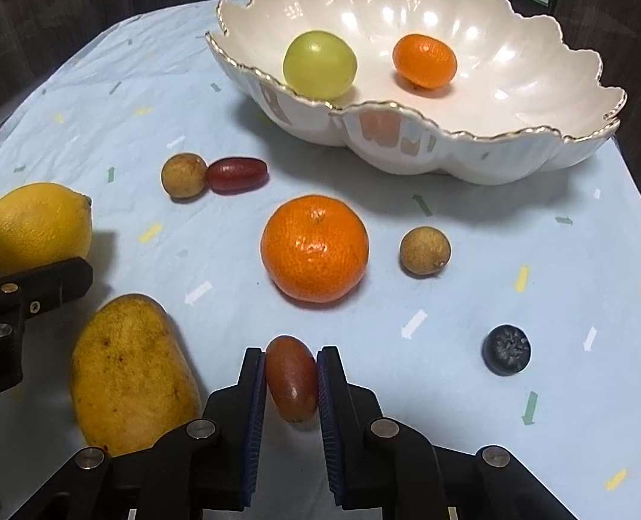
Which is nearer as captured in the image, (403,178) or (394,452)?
(394,452)

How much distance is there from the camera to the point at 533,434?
0.12 m

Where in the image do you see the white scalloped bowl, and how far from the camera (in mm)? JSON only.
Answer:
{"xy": [404, 144], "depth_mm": 143}

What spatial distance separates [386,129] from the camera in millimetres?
137

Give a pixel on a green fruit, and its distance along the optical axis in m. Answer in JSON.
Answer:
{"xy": [320, 66], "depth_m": 0.200}

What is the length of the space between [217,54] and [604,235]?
25.1 cm

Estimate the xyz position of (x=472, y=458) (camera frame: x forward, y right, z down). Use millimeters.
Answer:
(68, 34, 43)

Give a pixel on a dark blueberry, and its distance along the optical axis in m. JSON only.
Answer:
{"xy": [507, 349], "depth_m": 0.136}

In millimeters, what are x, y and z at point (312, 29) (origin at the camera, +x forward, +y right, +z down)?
(272, -3, -197)

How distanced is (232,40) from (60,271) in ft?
0.57

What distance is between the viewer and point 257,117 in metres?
0.24

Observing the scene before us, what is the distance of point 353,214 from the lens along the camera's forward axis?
0.495 ft

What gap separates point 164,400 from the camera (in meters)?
0.10

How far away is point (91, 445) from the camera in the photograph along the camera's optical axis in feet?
0.31

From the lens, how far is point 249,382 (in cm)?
9.4

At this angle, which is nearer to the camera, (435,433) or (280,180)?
(435,433)

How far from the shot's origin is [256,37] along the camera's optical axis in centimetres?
23.5

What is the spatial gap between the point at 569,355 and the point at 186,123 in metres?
0.27

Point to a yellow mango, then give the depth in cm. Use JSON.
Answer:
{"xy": [132, 377], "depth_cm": 10.7}

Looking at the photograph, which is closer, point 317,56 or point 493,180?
point 493,180

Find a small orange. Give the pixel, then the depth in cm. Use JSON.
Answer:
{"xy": [423, 61], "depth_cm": 21.8}

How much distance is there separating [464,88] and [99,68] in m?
0.35

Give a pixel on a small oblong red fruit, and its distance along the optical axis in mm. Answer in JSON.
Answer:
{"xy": [292, 381], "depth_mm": 107}
